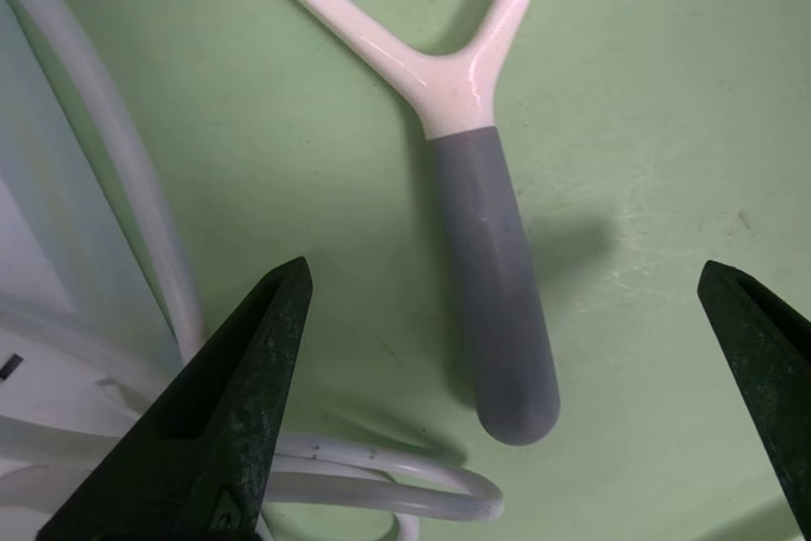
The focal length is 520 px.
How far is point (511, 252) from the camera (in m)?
0.13
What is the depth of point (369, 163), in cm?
13.5
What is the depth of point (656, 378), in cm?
16.6
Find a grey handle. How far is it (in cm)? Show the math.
Location: (502, 313)
Edge pixels: (468, 131), (525, 444)
Size in pixels = sqrt((525 - 468)^2 + (444 - 131)^2) = 318 px
True size ≈ 8.3 cm
Distance from the camera = focal length * true size / size in pixels = 520 * 8.3 / 318 = 13.6 cm
